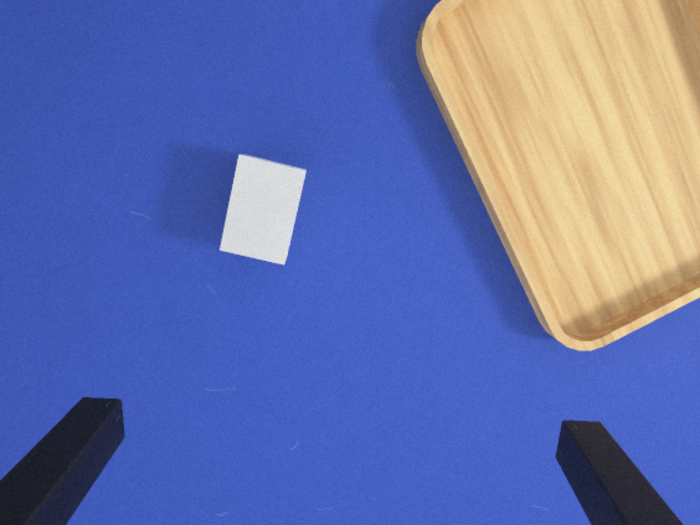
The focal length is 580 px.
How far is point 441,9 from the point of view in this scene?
305 mm

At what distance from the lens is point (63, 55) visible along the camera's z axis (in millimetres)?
316

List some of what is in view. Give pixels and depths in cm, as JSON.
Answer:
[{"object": "tray", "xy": [607, 132], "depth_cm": 33.7}, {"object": "block", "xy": [262, 209], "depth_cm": 30.8}]

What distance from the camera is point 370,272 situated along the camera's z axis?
1.139 feet

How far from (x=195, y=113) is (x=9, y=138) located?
10.3 cm

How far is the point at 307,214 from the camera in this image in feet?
1.112

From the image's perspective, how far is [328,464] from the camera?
0.368 m

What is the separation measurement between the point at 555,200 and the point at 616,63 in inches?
3.25

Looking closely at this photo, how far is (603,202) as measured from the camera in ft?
1.129

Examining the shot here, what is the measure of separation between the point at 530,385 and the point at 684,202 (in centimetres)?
14.5

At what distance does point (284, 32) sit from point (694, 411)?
350 millimetres

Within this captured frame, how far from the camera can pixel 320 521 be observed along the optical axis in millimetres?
376

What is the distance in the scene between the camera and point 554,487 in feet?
1.248

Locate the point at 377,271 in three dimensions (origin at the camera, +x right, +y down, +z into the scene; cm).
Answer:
(1.7, 0.5, 34.7)

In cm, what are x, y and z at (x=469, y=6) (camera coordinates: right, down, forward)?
(6.6, -14.0, 32.0)
